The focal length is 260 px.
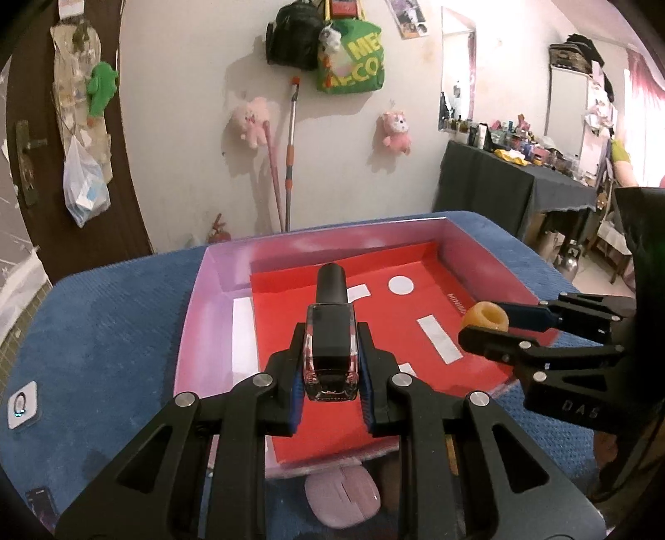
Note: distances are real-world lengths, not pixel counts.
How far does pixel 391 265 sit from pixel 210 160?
1.16 meters

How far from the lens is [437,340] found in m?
0.24

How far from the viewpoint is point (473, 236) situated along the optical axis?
435 mm

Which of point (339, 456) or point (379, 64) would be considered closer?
point (339, 456)

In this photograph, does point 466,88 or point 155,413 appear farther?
point 466,88

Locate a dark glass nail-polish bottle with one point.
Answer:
[331, 353]

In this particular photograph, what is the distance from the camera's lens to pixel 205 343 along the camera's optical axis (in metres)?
0.21

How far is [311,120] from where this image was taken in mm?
1138

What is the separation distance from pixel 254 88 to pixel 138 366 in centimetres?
122.4

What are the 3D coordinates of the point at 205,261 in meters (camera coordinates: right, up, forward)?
(-0.132, 0.004, 0.250)

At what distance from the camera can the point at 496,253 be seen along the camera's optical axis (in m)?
0.39

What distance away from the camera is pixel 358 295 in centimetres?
30.5

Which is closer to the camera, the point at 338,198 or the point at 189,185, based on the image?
the point at 189,185

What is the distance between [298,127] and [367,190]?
0.55 meters

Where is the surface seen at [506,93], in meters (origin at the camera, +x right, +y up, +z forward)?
(1.308, 1.276, 1.238)

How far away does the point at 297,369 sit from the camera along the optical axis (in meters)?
0.08

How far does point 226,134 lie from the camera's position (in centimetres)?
106.5

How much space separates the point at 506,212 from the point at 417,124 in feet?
2.33
